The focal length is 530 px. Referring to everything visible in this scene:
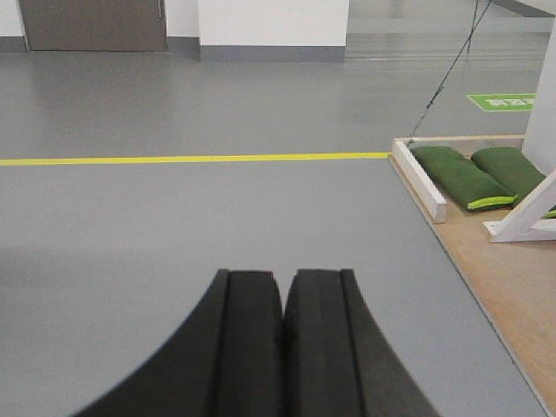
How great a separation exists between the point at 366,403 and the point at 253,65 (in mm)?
3374

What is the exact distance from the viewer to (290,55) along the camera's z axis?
3.405 meters

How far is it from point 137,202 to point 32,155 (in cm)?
64.4

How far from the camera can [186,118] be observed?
2.554 metres

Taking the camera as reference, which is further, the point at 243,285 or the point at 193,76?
the point at 193,76

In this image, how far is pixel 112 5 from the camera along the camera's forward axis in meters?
3.426

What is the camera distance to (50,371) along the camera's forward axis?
4.084 feet

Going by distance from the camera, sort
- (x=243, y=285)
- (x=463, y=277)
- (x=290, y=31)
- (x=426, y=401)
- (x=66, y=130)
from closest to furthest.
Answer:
(x=426, y=401) → (x=243, y=285) → (x=463, y=277) → (x=66, y=130) → (x=290, y=31)

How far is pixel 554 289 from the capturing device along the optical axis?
1461 mm

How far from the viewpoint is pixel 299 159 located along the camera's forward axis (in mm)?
2178

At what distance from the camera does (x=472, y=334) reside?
4.393 feet

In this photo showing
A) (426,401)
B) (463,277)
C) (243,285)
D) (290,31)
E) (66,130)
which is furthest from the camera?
(290,31)

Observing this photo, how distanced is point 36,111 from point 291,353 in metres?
2.854

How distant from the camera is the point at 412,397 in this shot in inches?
3.46

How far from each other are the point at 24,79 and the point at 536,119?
2706 mm

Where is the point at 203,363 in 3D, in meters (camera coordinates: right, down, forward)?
(-0.013, 0.027, 0.094)

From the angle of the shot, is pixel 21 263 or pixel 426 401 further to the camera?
pixel 21 263

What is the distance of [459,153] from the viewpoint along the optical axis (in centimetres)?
206.1

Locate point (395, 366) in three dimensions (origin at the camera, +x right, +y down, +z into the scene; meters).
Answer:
(0.021, 0.028, 0.095)

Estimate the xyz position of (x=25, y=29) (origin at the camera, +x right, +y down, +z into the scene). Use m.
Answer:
(-1.680, -1.194, 3.490)

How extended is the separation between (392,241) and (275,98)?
1.384 m

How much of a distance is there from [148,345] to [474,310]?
83.7 cm

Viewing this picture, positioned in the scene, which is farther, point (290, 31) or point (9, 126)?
point (290, 31)
